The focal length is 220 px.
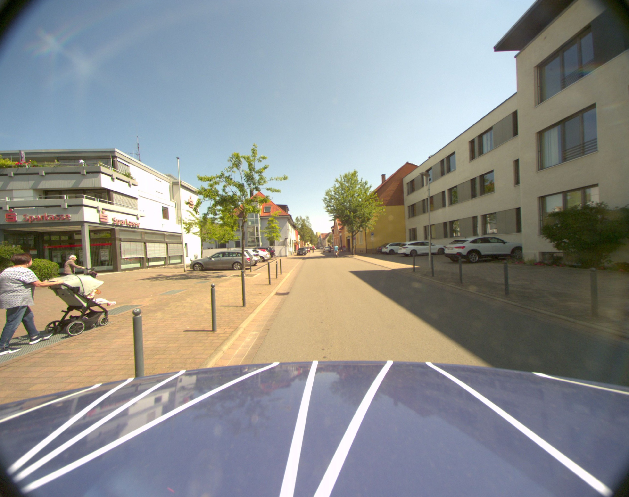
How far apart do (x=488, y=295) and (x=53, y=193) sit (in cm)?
2751

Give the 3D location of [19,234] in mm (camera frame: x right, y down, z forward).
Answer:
(-20188, -1124, 15058)

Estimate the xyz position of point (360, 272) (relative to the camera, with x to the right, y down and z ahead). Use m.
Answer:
(2.57, 1.27, 12.73)

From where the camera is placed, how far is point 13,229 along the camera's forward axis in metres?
13.7

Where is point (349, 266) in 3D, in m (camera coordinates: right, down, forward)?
(2.55, 1.15, 16.89)

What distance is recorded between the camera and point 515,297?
6.01 meters

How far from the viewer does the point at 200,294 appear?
8440 mm

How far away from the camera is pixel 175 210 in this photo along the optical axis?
81.7 ft

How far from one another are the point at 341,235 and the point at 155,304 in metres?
51.6

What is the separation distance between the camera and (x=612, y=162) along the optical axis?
330 inches

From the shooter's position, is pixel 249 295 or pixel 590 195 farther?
pixel 590 195

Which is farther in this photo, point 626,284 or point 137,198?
point 137,198

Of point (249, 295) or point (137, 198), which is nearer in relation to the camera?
point (249, 295)

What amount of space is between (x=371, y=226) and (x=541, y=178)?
58.3ft

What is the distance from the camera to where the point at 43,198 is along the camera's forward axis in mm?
16044

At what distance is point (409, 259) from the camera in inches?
767

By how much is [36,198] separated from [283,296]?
2069 centimetres

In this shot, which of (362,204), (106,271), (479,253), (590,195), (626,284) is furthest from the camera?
(362,204)

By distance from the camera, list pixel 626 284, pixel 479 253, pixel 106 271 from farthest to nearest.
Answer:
pixel 106 271, pixel 479 253, pixel 626 284

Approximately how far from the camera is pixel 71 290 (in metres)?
4.07

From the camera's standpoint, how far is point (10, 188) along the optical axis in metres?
15.3

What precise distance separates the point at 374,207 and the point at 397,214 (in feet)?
11.5

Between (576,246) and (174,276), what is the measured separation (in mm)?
19701
